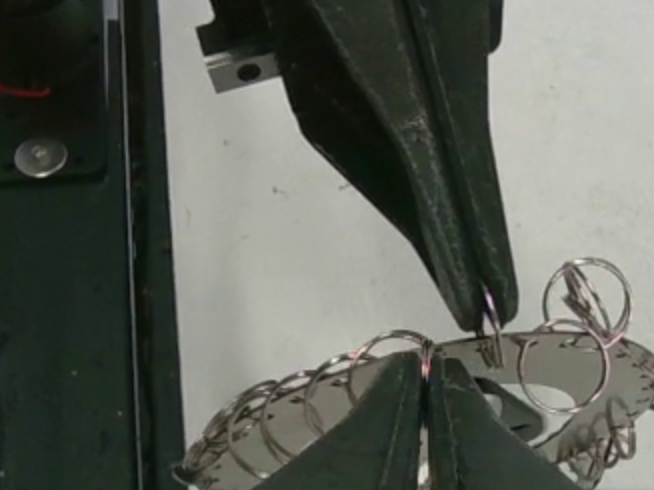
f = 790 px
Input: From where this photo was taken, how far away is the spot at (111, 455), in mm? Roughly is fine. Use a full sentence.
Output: The z-distance from the camera to the spot at (111, 455) is 419 millimeters.
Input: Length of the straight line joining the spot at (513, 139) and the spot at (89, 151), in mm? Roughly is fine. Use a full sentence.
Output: Between the spot at (513, 139) and the spot at (89, 151), the distance is 272 millimeters.
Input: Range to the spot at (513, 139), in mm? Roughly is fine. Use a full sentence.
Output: The estimated depth of the spot at (513, 139) from the camera is 531 millimeters.
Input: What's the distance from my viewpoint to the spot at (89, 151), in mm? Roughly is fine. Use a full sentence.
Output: The distance between the camera and the spot at (89, 151) comes out to 508 millimeters.
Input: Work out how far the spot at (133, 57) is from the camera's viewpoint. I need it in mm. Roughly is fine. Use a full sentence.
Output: The spot at (133, 57) has a depth from the camera of 564 millimeters.
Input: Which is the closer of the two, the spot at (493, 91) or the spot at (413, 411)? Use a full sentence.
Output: In the comparison between the spot at (493, 91) and the spot at (413, 411), the closer to the camera is the spot at (413, 411).
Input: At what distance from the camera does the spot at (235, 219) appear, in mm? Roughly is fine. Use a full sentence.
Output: The distance between the lens and the spot at (235, 219) is 495 millimeters.
